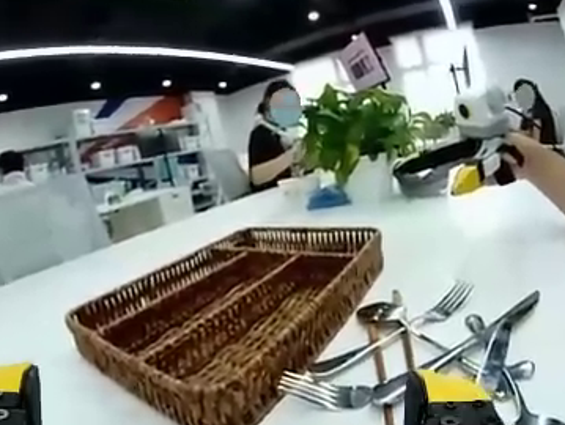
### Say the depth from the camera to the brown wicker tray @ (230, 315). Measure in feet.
1.0 feet.

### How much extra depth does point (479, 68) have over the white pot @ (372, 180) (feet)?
Around 10.0 feet deeper.

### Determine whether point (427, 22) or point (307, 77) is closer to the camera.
It's point (427, 22).

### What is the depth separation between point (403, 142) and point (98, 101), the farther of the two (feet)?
That's about 11.9 feet.

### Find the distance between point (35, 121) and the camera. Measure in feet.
About 12.2 feet from the camera.

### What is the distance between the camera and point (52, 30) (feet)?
It's roughly 7.7 feet from the lens.

